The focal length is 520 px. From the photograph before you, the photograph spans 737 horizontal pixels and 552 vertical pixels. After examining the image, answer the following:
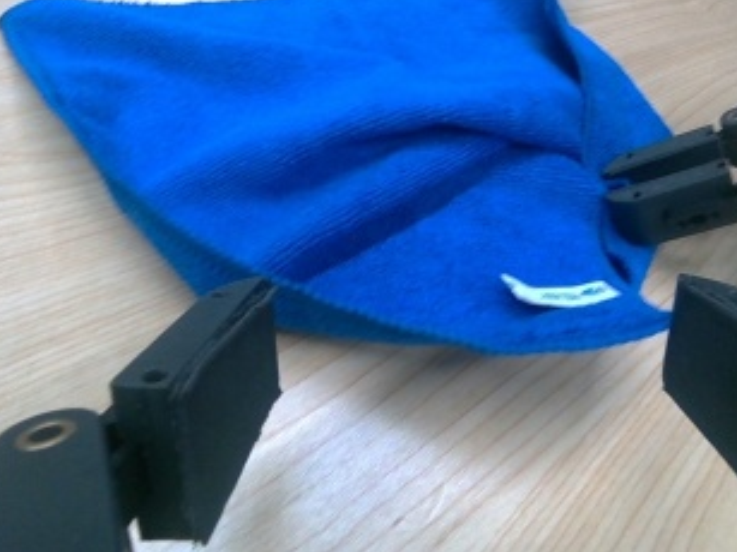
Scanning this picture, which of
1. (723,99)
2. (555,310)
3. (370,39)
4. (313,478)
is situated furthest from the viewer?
(723,99)

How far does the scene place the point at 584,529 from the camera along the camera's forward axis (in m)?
0.128

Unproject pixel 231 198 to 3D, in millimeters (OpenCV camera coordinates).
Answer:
(-43, -25, 171)

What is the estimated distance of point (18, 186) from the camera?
17.5 centimetres

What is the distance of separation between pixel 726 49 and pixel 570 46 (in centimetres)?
15.4

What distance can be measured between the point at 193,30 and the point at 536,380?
0.191 m

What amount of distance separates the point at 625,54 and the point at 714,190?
158mm

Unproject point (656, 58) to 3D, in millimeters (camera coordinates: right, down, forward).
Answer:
(164, -124, 280)

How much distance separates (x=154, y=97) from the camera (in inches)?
7.90

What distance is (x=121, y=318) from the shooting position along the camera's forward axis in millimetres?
152

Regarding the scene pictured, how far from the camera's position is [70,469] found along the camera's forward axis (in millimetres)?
60

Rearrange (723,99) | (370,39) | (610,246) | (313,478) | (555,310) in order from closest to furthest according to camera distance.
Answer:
(313,478), (555,310), (610,246), (370,39), (723,99)

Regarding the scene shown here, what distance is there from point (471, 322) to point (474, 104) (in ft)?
0.250

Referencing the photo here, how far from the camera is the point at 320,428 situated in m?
0.138

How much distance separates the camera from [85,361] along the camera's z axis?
143mm

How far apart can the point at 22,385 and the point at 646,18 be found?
366mm

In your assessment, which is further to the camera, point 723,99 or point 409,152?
point 723,99

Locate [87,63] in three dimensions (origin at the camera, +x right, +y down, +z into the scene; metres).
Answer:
(-0.105, -0.080, 0.206)

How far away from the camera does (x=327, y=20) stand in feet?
0.799

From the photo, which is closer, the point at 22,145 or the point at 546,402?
the point at 546,402

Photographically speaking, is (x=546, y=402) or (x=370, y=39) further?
(x=370, y=39)

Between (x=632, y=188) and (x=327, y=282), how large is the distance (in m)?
0.113

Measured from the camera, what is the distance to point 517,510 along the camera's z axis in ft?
0.425
